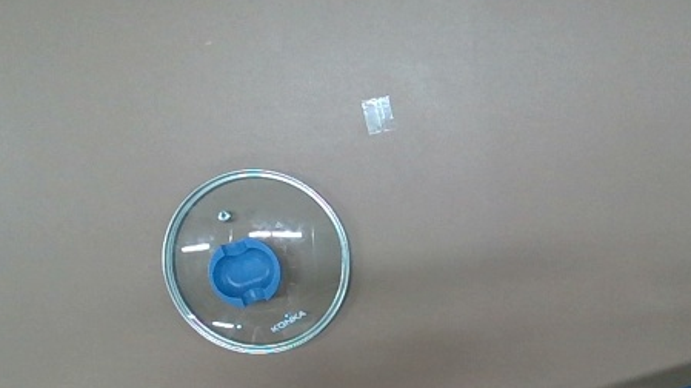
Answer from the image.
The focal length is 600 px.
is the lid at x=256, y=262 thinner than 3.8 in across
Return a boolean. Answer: False
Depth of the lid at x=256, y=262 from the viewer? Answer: Its depth is about 51.9 cm.
